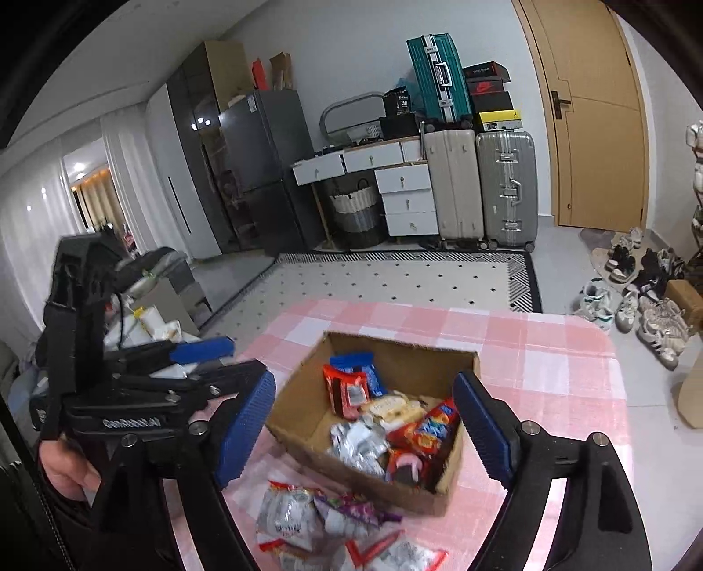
Tell me: pixel (538, 241) or pixel (498, 446), which is nearer the camera?
pixel (498, 446)
Tell me: pixel (256, 303) or pixel (523, 260), which is nearer the camera?
pixel (523, 260)
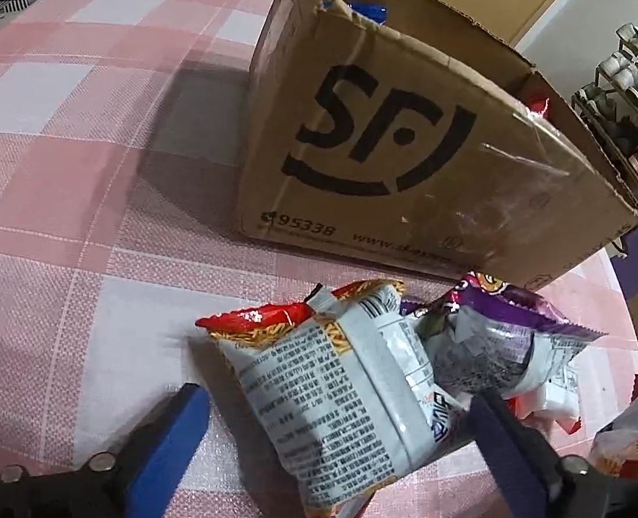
Tell me: pixel (264, 9) or pixel (362, 123), which is nearer the camera?
pixel (362, 123)
Tell me: pixel (487, 489) or pixel (497, 153), which is nearer the camera?
pixel (497, 153)
